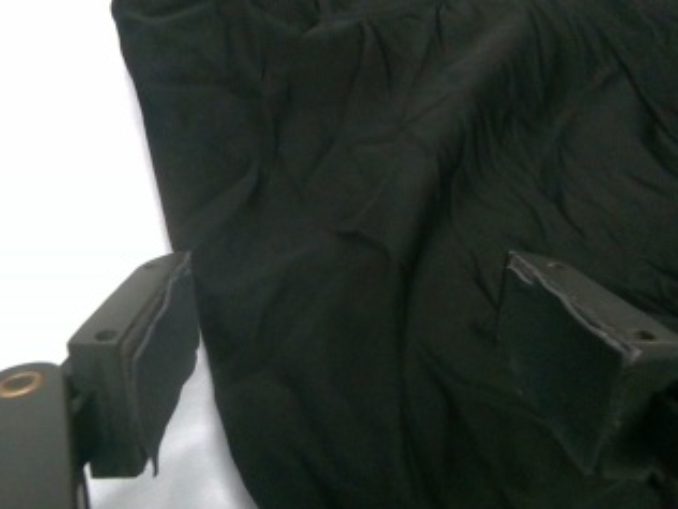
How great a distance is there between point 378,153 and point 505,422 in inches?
3.63

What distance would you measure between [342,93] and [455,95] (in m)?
0.045

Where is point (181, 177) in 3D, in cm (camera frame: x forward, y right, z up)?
(13.7, -4.8, 2.3)

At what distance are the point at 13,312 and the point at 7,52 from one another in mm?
89

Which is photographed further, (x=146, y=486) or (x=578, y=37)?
(x=578, y=37)

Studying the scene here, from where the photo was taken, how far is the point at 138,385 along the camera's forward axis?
65mm

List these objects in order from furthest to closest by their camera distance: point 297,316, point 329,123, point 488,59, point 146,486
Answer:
point 488,59 → point 329,123 → point 297,316 → point 146,486

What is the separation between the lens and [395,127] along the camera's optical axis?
169 millimetres

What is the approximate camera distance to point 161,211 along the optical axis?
0.434ft

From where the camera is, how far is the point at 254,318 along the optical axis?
125mm

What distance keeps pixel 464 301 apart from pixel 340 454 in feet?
0.197

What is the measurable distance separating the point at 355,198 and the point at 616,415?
0.325 ft

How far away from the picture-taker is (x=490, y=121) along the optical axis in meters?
0.181

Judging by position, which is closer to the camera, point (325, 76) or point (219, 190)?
point (219, 190)

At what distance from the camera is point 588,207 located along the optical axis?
0.573 feet

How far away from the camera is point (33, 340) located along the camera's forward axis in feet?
0.353

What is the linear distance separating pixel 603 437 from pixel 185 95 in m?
0.143

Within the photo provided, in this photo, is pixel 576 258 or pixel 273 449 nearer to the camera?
pixel 273 449

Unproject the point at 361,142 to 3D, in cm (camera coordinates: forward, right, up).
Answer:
(16.2, 0.7, 3.9)

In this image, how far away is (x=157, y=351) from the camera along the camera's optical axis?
73mm

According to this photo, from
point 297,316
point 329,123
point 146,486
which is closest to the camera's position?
point 146,486

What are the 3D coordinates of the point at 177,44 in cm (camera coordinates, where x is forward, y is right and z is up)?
(15.8, -5.7, 7.3)

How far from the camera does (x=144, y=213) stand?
130 millimetres
